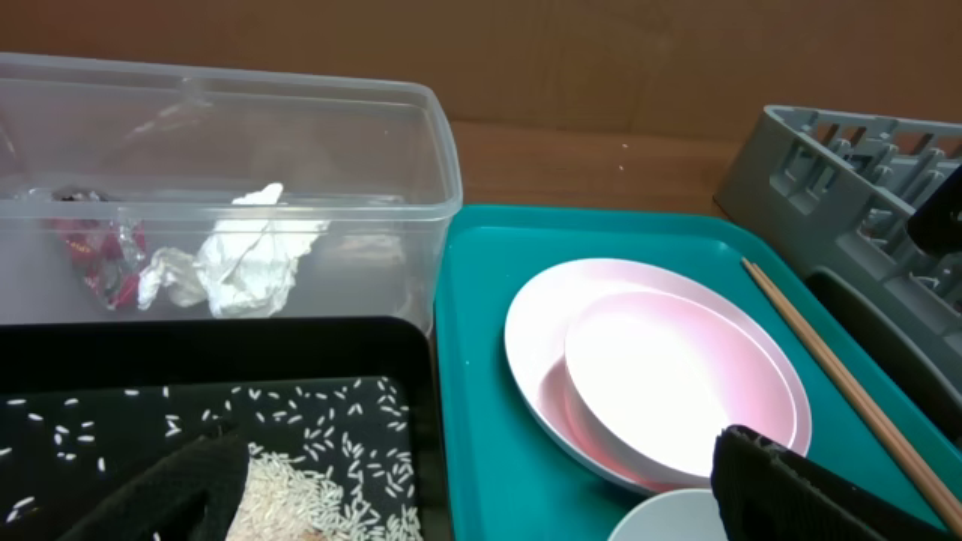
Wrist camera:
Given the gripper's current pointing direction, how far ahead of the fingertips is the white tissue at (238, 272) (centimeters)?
About 15.9 centimeters
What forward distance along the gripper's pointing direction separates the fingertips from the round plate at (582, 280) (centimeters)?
About 25.0 centimeters
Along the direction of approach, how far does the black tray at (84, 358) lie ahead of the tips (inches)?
About 5.0 inches
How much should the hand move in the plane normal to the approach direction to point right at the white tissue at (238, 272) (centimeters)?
Left by 12.9 centimeters, then down by 4.1 centimeters
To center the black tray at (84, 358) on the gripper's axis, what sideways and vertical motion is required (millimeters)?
Left by 199 millimeters, then down by 73 millimeters
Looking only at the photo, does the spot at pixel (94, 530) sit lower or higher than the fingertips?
Lower
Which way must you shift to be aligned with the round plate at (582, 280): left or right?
Right
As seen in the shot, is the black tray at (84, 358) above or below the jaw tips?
Above
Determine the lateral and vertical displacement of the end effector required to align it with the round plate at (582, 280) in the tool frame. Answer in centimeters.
Right by 7.3 centimeters, then down by 9.2 centimeters
